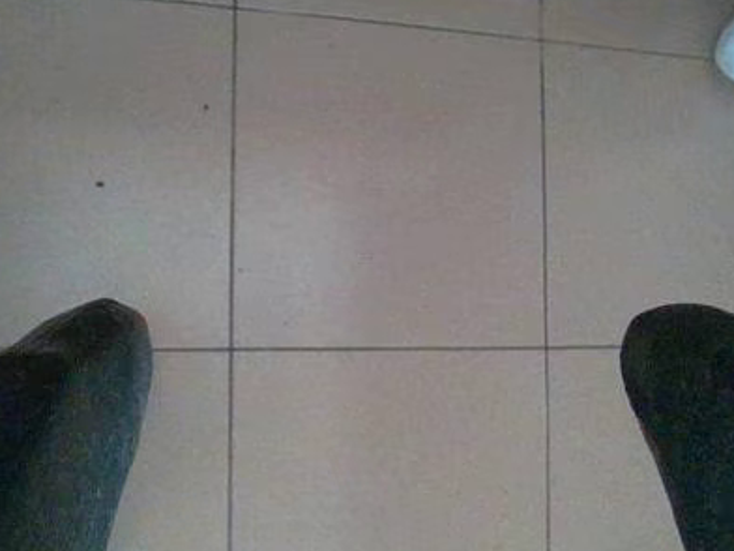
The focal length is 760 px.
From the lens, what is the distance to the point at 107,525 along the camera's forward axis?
0.285ft

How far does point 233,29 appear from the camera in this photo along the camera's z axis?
0.69m

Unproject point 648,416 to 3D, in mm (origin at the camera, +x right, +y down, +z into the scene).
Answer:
(36, 18, 98)

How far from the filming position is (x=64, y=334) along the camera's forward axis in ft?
0.27

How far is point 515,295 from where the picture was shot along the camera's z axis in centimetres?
75.6

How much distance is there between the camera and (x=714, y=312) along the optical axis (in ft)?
0.30

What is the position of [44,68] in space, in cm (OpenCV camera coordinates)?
(-28.0, -17.9, 63.2)

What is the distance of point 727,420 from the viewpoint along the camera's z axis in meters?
0.08

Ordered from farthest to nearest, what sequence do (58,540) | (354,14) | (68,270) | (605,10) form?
(605,10) > (354,14) > (68,270) > (58,540)

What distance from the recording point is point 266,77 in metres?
0.68

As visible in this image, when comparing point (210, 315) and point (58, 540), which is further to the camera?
point (210, 315)

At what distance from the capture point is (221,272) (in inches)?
26.50

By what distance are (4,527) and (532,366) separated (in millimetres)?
728

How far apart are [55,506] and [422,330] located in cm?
66.1

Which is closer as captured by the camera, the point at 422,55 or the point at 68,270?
the point at 68,270

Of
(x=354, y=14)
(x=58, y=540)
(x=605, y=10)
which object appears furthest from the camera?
(x=605, y=10)

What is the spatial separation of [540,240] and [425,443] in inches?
9.22

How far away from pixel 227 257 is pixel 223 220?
3.4cm

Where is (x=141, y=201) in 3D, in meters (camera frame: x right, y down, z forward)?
(-0.197, -0.064, 0.645)

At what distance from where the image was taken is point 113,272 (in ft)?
2.12

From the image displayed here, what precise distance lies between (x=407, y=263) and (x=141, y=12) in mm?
335

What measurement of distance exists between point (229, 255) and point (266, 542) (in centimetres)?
25.9

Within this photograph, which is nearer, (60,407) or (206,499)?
(60,407)
